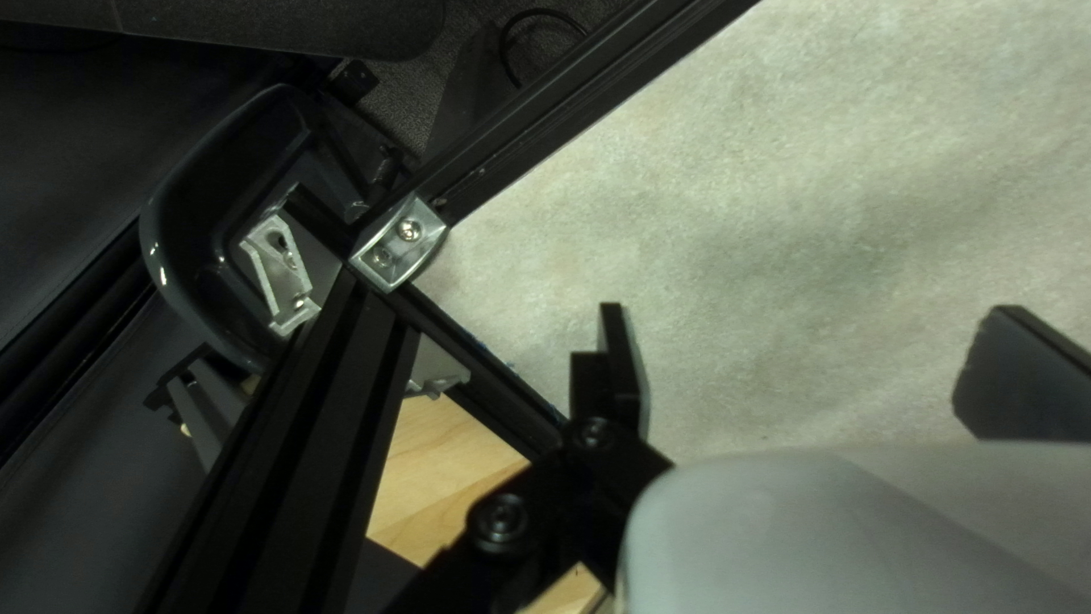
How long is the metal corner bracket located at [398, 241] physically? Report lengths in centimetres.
Approx. 3.5 cm
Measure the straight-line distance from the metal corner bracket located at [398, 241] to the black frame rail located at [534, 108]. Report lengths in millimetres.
Approx. 70 mm
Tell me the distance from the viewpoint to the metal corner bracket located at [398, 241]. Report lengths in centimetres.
Approx. 22.6 cm
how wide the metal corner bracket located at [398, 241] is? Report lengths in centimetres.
Approx. 2.0 cm
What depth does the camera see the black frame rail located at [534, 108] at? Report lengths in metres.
Approx. 0.206 m
